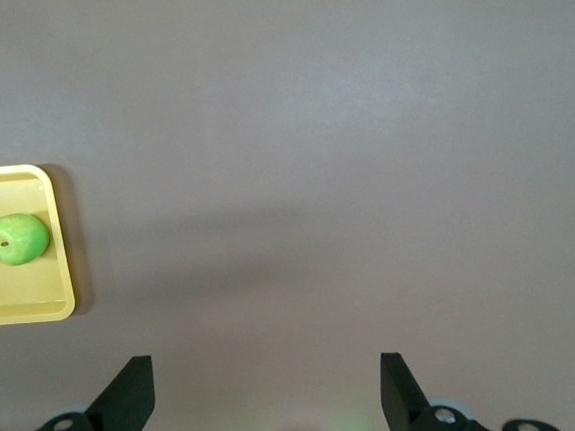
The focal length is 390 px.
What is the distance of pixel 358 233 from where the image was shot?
63.2 cm

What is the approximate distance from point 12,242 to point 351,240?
0.527 metres

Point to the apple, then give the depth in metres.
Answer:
(16, 238), 0.588 metres

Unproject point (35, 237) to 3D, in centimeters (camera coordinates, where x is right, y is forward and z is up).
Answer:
(-39.4, 60.4, -3.5)

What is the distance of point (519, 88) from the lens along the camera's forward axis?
1.906 ft

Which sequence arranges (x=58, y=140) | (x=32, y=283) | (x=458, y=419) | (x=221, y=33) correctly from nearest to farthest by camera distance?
(x=458, y=419) → (x=221, y=33) → (x=58, y=140) → (x=32, y=283)

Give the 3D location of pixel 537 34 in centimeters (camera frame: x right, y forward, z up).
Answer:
(37.1, 56.7, 26.9)

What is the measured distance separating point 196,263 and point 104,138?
0.822ft

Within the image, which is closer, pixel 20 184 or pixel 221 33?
pixel 221 33

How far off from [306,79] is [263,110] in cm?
8.2

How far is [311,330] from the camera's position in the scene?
2.183ft

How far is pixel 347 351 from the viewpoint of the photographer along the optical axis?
26.36 inches

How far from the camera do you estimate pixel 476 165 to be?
0.604 m

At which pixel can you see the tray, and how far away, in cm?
(21, 304), 67.8 cm

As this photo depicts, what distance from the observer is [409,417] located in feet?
0.367

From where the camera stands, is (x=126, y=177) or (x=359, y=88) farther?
(x=126, y=177)

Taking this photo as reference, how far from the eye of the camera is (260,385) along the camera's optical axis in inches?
27.10

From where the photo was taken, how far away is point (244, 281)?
0.655 meters

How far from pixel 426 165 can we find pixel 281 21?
0.313m
